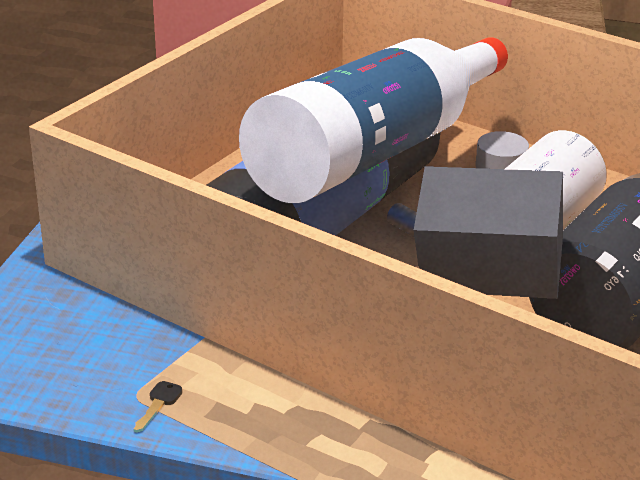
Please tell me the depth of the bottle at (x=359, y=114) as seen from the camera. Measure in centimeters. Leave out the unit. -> 93.0
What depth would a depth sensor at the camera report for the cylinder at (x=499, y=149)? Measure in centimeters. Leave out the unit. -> 115.8
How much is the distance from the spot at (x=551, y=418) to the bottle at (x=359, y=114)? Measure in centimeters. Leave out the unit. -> 25.1
